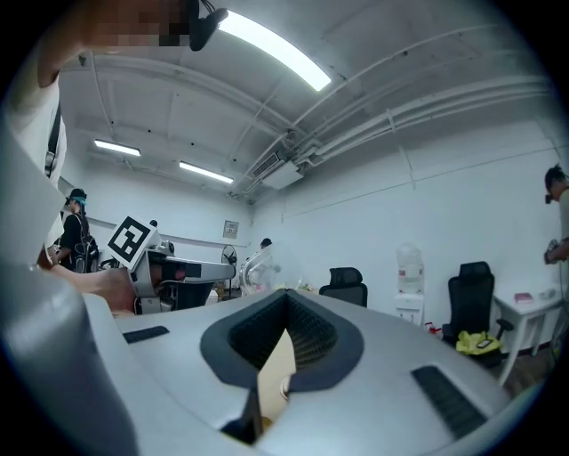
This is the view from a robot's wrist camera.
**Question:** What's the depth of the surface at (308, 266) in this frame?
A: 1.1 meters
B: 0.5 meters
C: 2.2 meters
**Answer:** C

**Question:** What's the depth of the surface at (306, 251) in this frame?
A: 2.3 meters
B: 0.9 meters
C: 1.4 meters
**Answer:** A

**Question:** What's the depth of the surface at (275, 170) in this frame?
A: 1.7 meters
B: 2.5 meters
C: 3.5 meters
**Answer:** B

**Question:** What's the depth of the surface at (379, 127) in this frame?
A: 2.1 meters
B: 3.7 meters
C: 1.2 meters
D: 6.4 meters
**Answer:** C

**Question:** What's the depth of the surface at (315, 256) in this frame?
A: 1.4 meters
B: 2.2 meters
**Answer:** B

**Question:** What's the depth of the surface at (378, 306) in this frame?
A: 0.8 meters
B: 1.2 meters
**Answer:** B

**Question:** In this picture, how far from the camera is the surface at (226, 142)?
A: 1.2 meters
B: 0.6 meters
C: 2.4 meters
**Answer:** C

